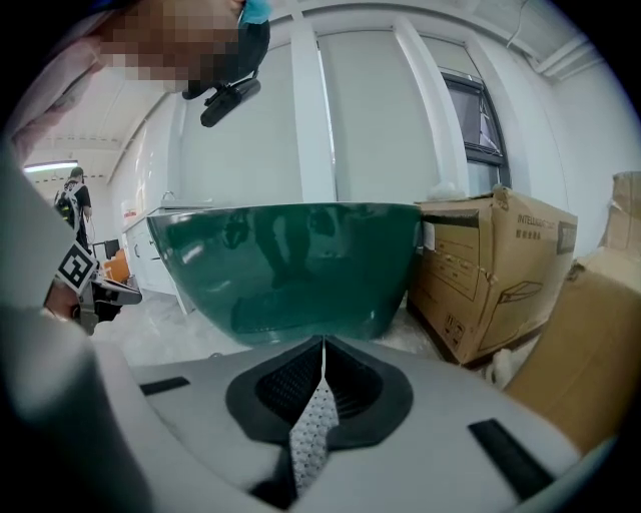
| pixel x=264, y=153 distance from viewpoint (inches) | 41.8 |
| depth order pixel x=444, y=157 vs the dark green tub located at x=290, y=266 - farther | pixel x=444, y=157 |
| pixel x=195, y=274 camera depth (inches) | 16.6 |
